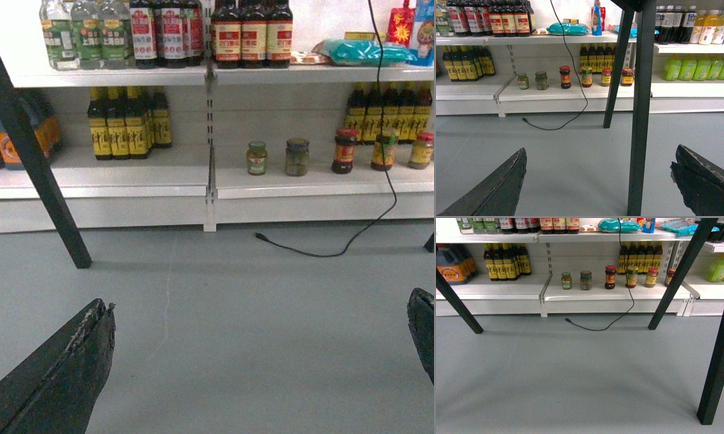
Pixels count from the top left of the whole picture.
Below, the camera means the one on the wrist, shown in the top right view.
[request] lateral delta fingertips to the black table leg at <641, 113>
A. right 5.8 inches
B. left 5.8 inches
[reply] A. right 5.8 inches
[request] What is the projected distance from the fingertips to the black table leg at <641, 113> along the approach direction?
A. 8.3 inches
B. 43.3 inches
C. 14.3 inches
D. 24.9 inches
[reply] C. 14.3 inches
